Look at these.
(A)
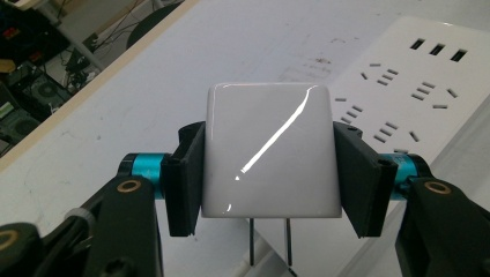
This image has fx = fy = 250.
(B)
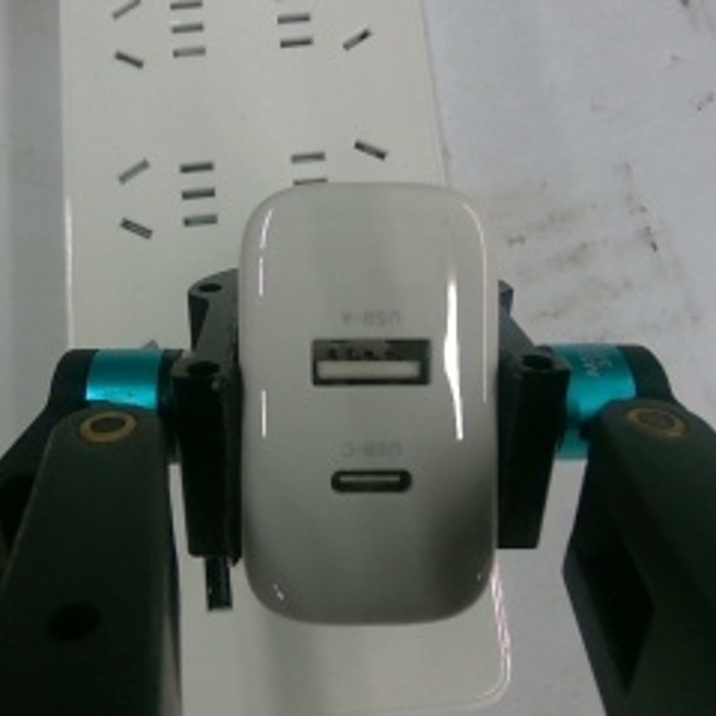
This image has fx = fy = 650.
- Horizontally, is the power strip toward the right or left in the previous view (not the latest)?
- right
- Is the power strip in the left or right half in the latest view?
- left
